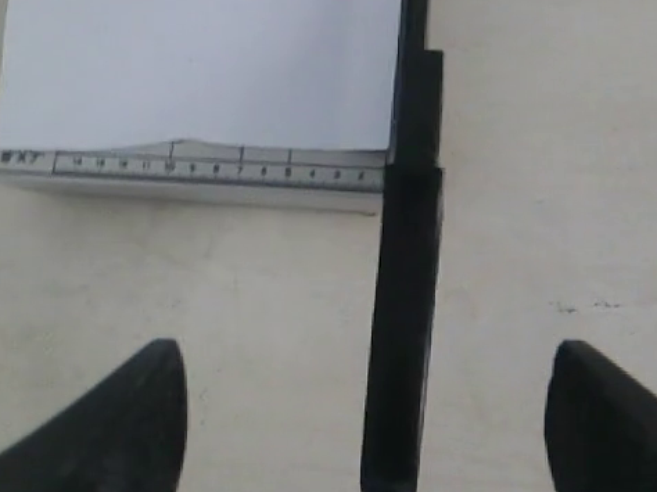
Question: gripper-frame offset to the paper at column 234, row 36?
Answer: Left: 0.055 meters; up: 0.040 meters; forward: 0.195 meters.

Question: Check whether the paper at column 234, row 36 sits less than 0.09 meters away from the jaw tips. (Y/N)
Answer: N.

